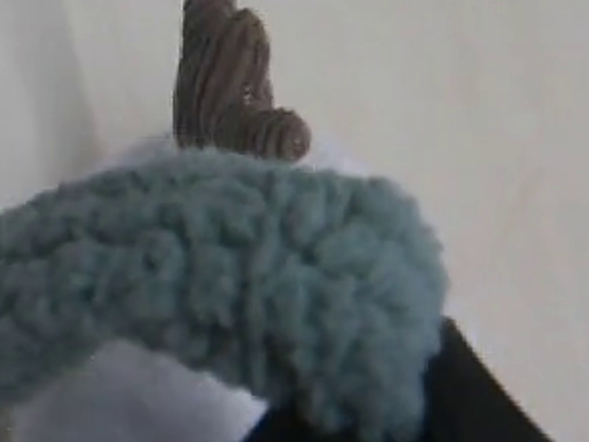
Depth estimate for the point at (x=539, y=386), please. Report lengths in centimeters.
Roughly 43.4 centimeters
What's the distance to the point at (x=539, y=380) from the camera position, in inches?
Roughly 17.1 inches
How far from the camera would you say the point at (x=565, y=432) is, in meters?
Roughly 0.437 meters
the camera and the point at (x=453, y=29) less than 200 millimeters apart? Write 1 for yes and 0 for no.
0
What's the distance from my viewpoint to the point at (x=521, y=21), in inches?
Roughly 18.3 inches
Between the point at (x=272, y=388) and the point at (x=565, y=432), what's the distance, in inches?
Roughly 14.3 inches
